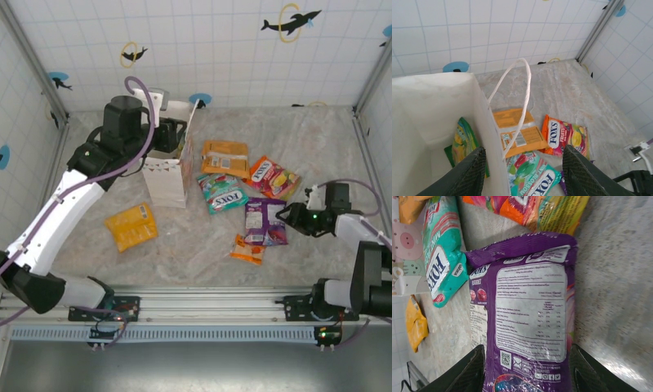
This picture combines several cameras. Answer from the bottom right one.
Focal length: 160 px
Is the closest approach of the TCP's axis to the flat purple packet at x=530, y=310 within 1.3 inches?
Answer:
Yes
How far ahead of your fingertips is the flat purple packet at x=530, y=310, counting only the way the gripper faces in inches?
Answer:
0.6 inches
